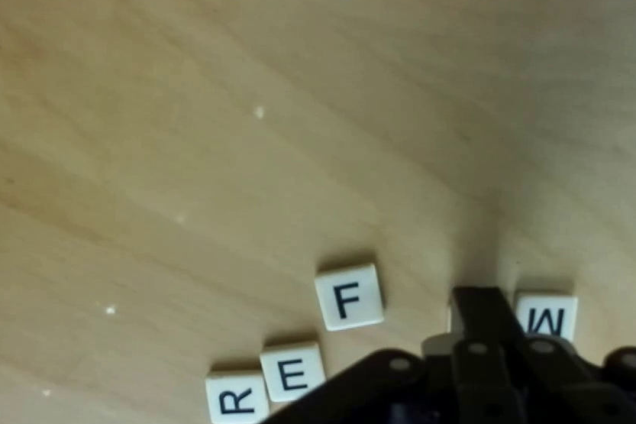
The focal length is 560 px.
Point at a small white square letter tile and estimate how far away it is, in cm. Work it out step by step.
Position in the image: (235, 388)
Edges: (208, 398), (267, 398)
Span in the image = 267 - 208 = 59 px
Real span ~ 1.9 cm
Distance from the camera = focal length * real span / span in the image = 560 * 1.9 / 59 = 18.0 cm
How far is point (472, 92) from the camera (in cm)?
15.5
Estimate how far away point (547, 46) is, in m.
0.151
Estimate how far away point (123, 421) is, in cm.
19.0
